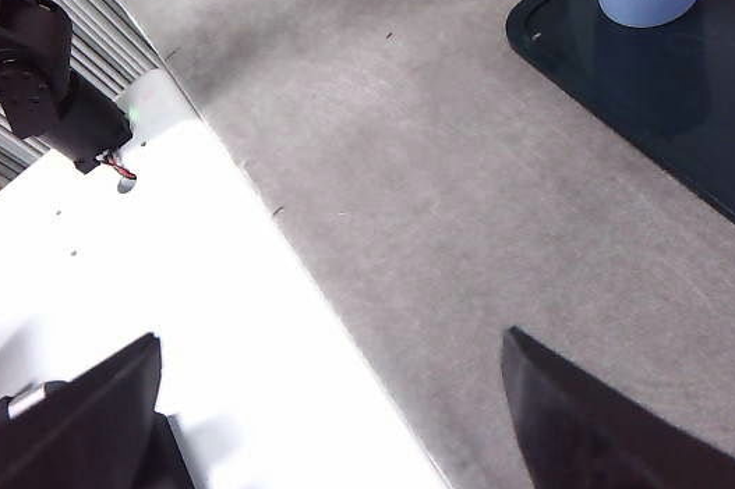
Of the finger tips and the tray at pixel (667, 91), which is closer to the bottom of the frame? The finger tips are closer to the bottom edge than the tray at pixel (667, 91).
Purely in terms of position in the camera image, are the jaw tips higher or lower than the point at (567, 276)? The jaw tips are lower in the camera image.
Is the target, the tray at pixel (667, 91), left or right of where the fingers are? The answer is right.
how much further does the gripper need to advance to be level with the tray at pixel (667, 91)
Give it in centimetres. Around 25.0 centimetres forward.
